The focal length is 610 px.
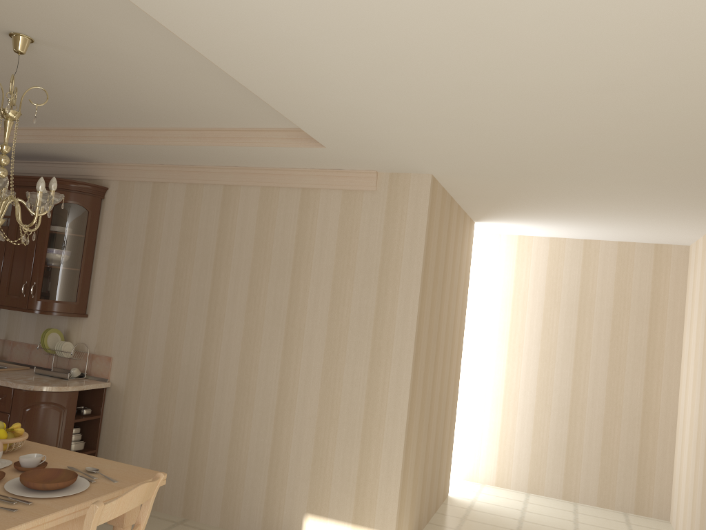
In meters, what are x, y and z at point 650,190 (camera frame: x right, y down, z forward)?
(1.81, -0.46, 3.72)

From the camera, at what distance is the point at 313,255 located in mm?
4151

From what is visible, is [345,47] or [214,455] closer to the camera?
[345,47]

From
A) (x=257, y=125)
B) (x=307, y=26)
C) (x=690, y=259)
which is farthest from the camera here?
(x=690, y=259)

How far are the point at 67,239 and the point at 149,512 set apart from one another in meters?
2.78

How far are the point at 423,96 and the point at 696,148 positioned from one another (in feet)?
4.38

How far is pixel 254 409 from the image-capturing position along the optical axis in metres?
4.18

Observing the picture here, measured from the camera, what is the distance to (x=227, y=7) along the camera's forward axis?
1951mm

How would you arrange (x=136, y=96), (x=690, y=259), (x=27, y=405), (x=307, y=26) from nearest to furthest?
(x=307, y=26) < (x=136, y=96) < (x=27, y=405) < (x=690, y=259)

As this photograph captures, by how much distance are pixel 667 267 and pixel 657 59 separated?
167 inches

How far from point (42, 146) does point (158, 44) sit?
2340 millimetres

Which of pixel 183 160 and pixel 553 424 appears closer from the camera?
pixel 183 160

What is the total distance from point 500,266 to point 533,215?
4.18 feet

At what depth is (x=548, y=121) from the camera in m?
2.70

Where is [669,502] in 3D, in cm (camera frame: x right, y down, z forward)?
(284, 214, 550)

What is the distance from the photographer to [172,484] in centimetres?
434

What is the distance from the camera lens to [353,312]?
402cm

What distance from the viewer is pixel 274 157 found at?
396cm

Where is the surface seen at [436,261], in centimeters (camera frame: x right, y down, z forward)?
(58, -3, 426)

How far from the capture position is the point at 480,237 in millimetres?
6302

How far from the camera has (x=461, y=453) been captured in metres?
6.15

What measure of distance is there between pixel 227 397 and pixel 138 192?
67.7 inches

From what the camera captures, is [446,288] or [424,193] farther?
[446,288]
